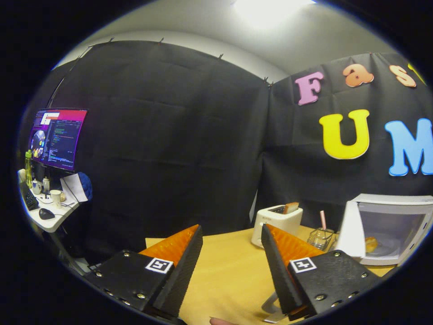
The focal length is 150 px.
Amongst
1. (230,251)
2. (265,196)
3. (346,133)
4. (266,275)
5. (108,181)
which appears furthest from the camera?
(265,196)

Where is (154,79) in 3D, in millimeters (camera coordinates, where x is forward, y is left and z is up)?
(748, 419, 613)

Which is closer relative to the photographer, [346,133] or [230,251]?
[230,251]

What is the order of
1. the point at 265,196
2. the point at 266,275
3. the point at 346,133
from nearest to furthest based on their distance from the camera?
the point at 266,275, the point at 346,133, the point at 265,196

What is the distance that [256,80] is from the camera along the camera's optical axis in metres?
1.090

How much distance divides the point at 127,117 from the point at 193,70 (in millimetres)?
589

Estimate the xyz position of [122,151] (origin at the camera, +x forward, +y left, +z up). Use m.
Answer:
(0.691, 0.518, 0.074)

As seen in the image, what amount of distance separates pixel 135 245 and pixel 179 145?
0.777 m

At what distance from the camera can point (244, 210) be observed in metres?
0.969

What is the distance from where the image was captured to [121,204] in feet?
2.229

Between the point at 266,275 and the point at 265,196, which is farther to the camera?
the point at 265,196

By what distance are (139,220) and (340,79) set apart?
160.4cm

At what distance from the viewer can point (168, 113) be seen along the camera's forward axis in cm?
79.3

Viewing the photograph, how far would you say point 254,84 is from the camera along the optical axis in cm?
107.2

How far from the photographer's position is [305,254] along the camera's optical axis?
0.069 meters

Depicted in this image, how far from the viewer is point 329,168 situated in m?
0.602

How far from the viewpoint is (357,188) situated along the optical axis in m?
0.432

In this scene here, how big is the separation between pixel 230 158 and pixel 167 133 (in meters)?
0.439

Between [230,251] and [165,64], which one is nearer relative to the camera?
[230,251]

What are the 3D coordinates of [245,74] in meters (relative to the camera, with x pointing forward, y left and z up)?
(1.045, -0.221, 0.873)

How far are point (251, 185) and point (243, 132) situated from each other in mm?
428

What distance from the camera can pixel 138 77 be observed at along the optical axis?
702 millimetres

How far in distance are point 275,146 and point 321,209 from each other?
58.2cm
